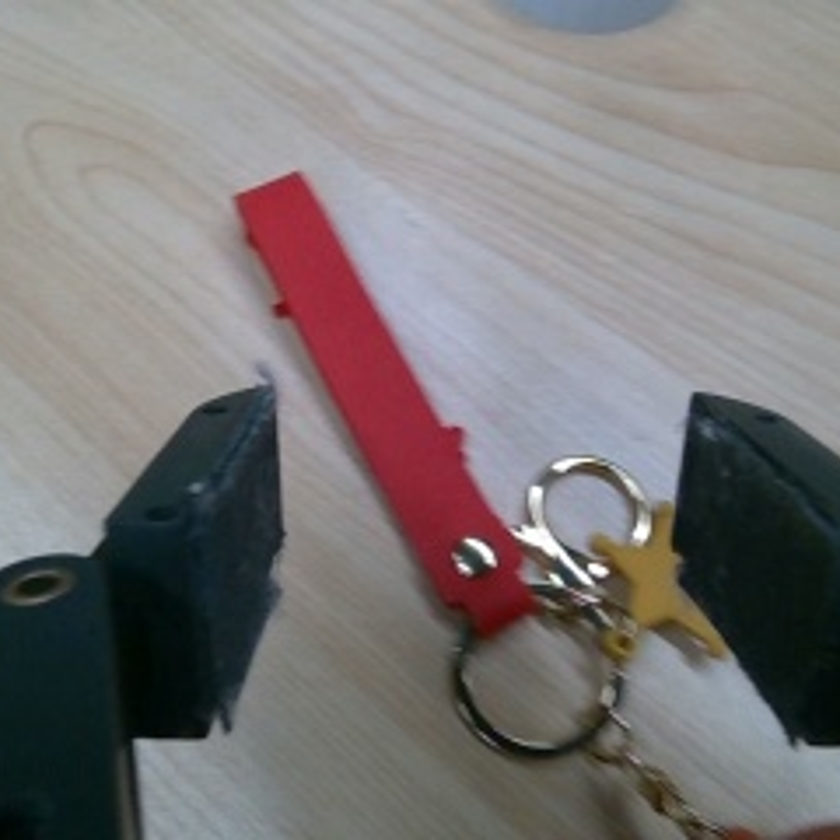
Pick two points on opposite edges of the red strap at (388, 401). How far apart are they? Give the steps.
Real size ≈ 1.7 cm
Edges: (346, 426), (419, 384)
Size in the image = √((419 - 346)² + (426 - 384)²) = 84 px
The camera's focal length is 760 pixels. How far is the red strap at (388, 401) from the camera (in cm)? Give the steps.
Distance = focal length × real size / size in the image = 760 × 1.7 / 84 = 15.4 cm
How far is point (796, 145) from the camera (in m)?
0.188
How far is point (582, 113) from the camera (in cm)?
19.1
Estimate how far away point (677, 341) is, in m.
0.165
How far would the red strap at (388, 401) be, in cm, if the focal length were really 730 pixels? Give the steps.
Distance = focal length × real size / size in the image = 730 × 1.7 / 84 = 14.8 cm
